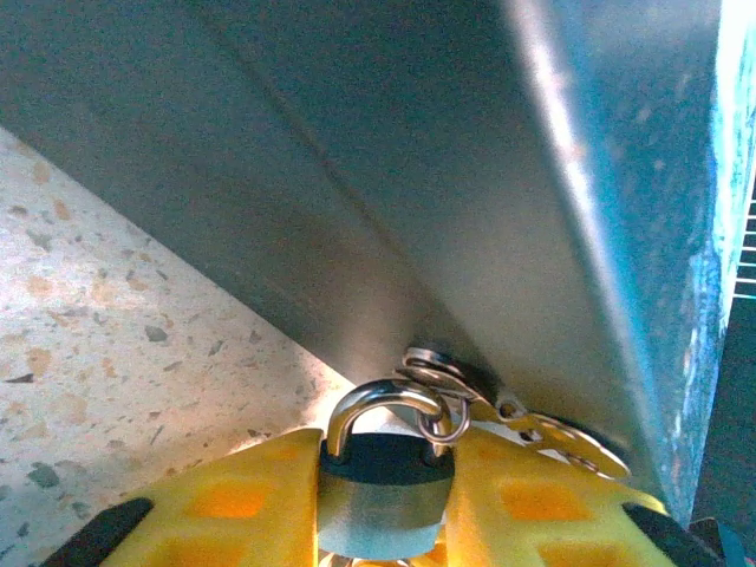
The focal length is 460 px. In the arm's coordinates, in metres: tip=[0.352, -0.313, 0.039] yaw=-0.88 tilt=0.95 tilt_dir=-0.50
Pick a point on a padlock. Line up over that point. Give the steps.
Padlock: pixel (384, 483)
Spot straight below the gripper: (295, 415)
Gap right in the image ~ -0.014 m (measured in the arm's xy plane; from this camera angle, the point appears right of the landing spot)
Gap up in the image ~ 0.004 m
Image right, in the arm's axes = (cos(yaw), sin(yaw)) = (cos(-0.88), sin(-0.88)) = (0.637, -0.771)
Image up, in the arm's axes = (-sin(yaw), cos(yaw)) = (0.771, 0.637)
Move = gap right * image right + gap up * image up = -0.014 * (0.637, -0.771) + 0.004 * (0.771, 0.637) = (-0.006, 0.013) m
Goal = tip + move = (0.352, -0.313) + (-0.006, 0.013) = (0.346, -0.300) m
Length of the move = sqrt((-0.006)**2 + 0.013**2) = 0.014 m
Lined up before the move (within 0.02 m)? 0.014 < 0.02, so yes
